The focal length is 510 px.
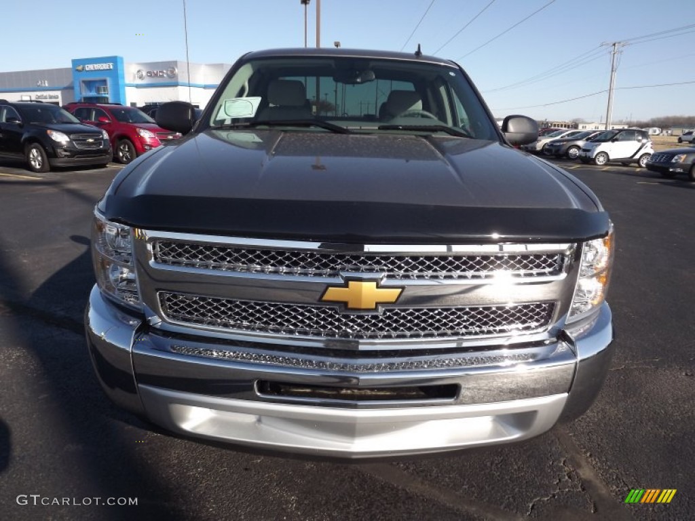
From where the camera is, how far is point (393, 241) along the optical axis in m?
1.63

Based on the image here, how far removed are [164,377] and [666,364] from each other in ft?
10.7

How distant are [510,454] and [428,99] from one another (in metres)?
2.23

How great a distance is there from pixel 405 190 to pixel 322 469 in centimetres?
132

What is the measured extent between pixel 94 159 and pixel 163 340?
1259cm

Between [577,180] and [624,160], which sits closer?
[577,180]

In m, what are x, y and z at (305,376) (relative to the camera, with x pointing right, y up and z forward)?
(-0.14, -0.38, 1.67)

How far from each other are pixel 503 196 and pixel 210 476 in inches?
67.0

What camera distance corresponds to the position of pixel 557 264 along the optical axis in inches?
70.5

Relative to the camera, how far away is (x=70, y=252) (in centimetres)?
555

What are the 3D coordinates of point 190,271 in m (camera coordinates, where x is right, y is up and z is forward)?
(-0.53, -0.04, 1.70)

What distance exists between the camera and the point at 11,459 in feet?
7.46

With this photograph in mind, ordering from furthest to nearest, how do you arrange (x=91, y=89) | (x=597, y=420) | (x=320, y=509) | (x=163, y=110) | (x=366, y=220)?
(x=91, y=89), (x=163, y=110), (x=597, y=420), (x=320, y=509), (x=366, y=220)

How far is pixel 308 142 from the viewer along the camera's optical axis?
8.12 ft

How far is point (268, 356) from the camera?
5.60ft

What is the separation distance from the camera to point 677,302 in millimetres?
4621

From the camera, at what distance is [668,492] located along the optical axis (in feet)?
7.24

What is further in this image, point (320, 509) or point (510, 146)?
point (510, 146)

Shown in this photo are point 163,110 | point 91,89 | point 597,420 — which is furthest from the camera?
point 91,89

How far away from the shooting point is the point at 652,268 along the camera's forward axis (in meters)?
5.76

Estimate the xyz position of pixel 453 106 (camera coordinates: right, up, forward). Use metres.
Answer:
(0.70, 1.02, 3.35)

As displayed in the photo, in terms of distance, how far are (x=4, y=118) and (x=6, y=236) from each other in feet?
28.0

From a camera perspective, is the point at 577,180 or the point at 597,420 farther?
the point at 597,420
